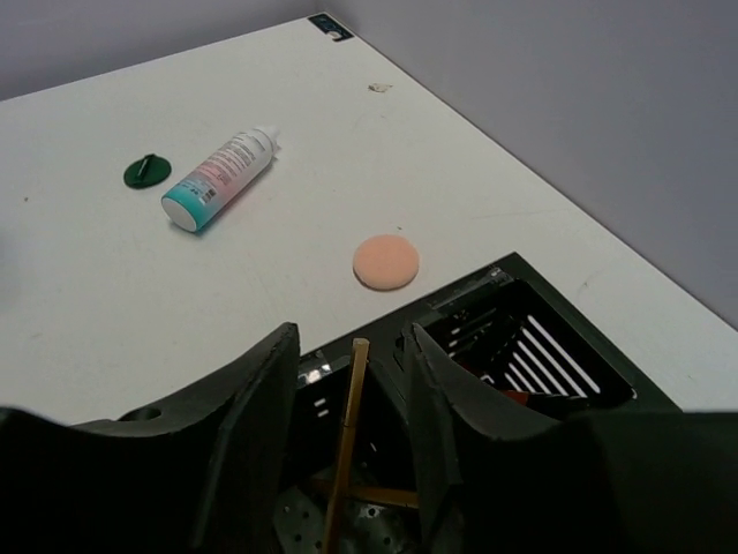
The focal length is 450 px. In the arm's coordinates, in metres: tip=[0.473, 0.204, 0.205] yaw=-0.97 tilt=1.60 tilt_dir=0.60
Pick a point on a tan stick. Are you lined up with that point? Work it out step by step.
Tan stick: pixel (360, 352)
Spot straight below the gripper: (357, 425)
Offset right in the image: about 0.001 m
Offset up in the image: about 0.023 m
Image right, in the arm's axes = (cos(yaw), sin(yaw)) = (cos(-0.97), sin(-0.97)) = (0.565, -0.825)
Image up, in the arm's axes = (-sin(yaw), cos(yaw)) = (0.825, 0.565)
Move = offset right * image right + offset up * image up = 0.001 * (0.565, -0.825) + 0.023 * (0.825, 0.565) = (0.020, 0.012) m
Target = tip + move = (0.473, 0.204) + (0.020, 0.012) = (0.493, 0.216) m
Length of the move = sqrt(0.020^2 + 0.012^2) = 0.023 m
Lined up (within 0.02 m)? 0.023 >= 0.02, so no
